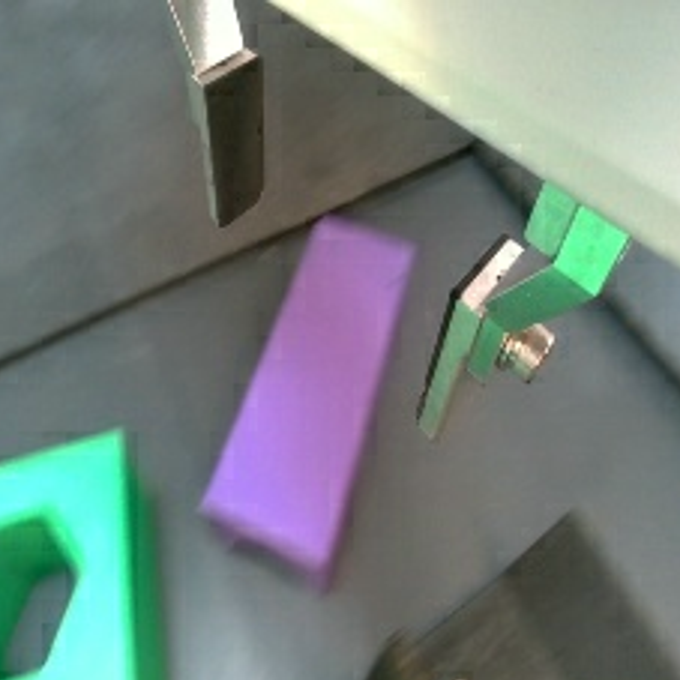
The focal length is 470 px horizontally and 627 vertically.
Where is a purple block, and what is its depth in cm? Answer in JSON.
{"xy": [283, 480], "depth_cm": 21.0}
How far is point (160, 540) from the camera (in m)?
0.235
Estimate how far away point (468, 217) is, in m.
0.333
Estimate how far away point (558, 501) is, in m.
0.243
